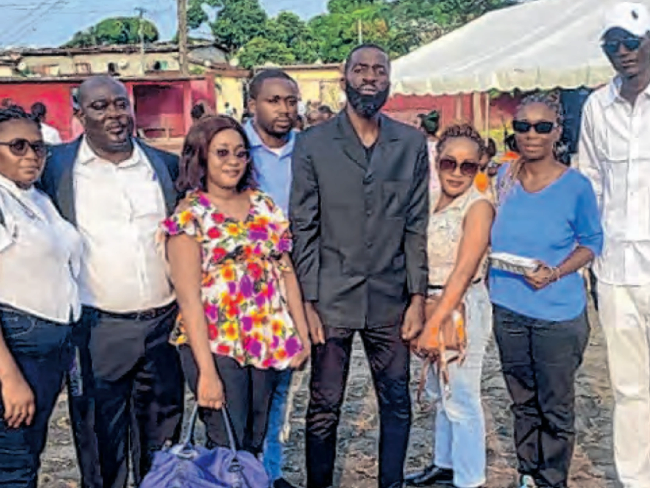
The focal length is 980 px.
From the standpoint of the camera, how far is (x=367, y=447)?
5.68 metres

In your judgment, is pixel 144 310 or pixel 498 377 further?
pixel 498 377

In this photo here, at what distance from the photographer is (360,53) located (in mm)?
4201

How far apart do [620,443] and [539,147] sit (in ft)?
4.33

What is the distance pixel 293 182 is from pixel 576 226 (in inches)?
47.8

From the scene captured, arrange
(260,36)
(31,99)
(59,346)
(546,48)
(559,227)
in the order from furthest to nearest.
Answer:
(260,36), (31,99), (546,48), (559,227), (59,346)

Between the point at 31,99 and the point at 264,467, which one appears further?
the point at 31,99

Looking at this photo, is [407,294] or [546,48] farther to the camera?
[546,48]

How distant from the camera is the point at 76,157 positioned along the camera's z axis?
3.85 metres

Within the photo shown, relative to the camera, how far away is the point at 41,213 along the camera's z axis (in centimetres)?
344

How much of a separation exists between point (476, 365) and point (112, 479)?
170 cm

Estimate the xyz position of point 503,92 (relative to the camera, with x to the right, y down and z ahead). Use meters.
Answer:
(2.49, -2.10, 13.67)

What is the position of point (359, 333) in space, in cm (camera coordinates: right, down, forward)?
(16, 40, 441)

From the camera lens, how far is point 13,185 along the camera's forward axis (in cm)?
340

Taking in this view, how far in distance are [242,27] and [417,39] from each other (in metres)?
12.0

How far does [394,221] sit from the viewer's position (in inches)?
166

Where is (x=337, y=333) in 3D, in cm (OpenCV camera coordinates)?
(5, 39, 429)

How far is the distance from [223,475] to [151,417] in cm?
87

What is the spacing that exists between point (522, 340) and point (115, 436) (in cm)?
177

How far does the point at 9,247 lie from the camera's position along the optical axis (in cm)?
326

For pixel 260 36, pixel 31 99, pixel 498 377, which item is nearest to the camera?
pixel 498 377

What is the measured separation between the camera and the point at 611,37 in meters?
3.94

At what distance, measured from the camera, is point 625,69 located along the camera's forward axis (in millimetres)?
3959
